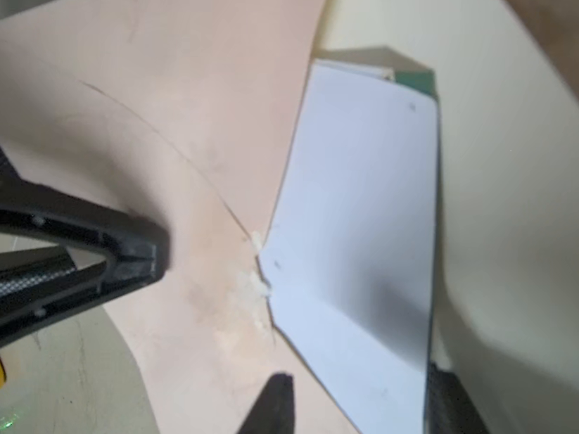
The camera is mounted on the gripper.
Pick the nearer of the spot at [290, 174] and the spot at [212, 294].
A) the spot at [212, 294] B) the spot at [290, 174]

B

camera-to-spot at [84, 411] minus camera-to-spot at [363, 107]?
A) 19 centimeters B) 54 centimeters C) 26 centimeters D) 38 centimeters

A

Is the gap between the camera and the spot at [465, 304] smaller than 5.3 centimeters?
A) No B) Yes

A

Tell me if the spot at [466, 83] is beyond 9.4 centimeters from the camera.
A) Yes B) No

B

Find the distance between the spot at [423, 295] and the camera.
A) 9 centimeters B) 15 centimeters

A

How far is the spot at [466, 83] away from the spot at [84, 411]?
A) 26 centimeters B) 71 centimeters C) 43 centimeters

A

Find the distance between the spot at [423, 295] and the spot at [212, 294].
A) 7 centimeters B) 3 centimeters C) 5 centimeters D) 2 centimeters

A

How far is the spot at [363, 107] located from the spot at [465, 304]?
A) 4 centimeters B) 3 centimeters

A

